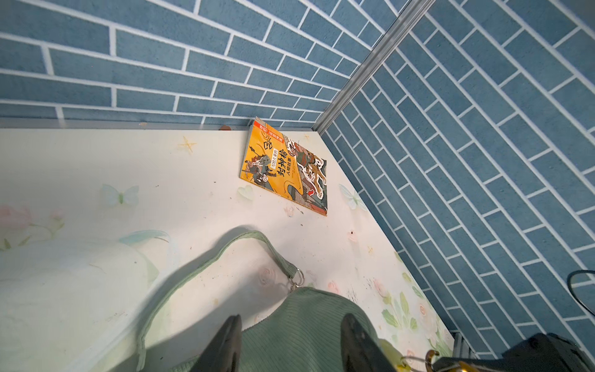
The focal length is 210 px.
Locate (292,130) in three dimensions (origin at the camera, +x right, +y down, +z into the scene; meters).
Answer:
(0.005, -0.201, 0.649)

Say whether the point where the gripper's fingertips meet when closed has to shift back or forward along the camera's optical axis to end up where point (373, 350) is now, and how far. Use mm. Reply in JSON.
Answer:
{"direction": "back", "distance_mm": 27}

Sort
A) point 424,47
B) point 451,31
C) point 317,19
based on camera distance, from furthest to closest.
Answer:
point 424,47, point 451,31, point 317,19

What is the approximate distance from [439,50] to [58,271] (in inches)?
30.17

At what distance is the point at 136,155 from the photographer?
32.2cm

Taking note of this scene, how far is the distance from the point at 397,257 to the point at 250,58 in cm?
59.9

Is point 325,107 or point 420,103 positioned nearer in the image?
point 420,103

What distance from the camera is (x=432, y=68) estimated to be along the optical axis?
1.663ft

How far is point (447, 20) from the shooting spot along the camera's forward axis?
0.472m

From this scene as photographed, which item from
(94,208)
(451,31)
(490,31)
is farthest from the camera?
(451,31)

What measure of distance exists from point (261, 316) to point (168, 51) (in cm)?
38.7

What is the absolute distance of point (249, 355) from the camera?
0.254m

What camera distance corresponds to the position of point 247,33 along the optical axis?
0.343 meters

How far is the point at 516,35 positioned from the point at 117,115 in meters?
0.747

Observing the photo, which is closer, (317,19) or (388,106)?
(317,19)

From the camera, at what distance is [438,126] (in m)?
0.522

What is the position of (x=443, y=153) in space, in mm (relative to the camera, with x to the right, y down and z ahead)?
(385, -109, 525)

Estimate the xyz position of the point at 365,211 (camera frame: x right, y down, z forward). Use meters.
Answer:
(0.227, 0.035, 0.630)

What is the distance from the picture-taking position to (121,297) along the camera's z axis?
0.769 feet

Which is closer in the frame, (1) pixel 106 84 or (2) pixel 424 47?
(1) pixel 106 84

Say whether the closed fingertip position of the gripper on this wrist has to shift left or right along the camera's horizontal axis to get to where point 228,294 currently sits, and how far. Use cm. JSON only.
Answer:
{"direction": "left", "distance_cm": 8.9}

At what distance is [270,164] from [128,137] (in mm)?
252

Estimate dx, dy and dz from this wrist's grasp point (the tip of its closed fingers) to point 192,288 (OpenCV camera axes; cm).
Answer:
(-13.0, 6.0, 18.2)

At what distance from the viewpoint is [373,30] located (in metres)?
0.503

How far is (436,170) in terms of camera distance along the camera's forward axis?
1.774 ft

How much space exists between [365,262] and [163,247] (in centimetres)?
42.9

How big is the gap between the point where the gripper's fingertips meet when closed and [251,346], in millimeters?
211
